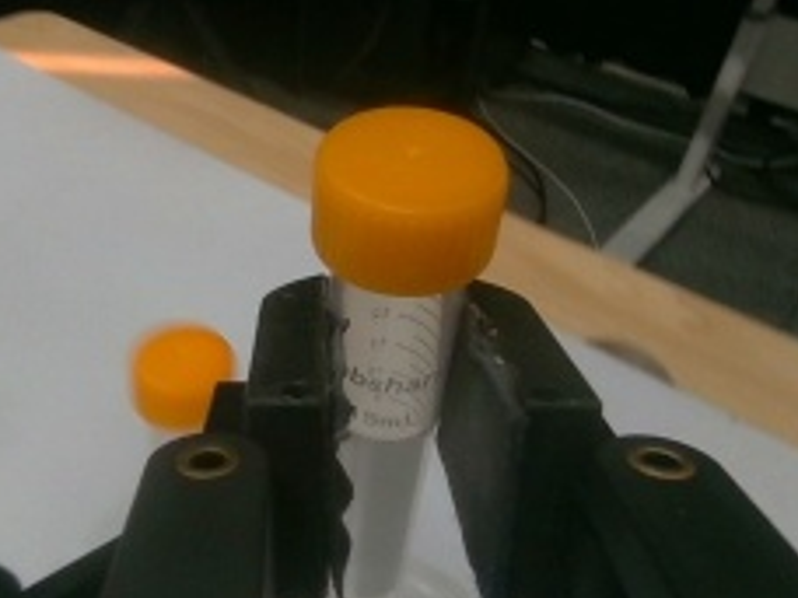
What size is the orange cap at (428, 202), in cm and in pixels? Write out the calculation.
Actual size ≈ 1.6 cm
Edge pixels: (313, 202), (505, 202)
Size in the image = 505 - 313 = 192 px
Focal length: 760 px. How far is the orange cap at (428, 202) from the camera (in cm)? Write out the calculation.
Depth = focal length * actual size / size in the image = 760 * 1.6 / 192 = 6.3 cm
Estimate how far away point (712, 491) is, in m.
0.065
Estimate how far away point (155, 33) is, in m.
1.594
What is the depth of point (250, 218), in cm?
39.5
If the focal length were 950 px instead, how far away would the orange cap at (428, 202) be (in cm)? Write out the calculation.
Depth = focal length * actual size / size in the image = 950 * 1.6 / 192 = 7.9 cm
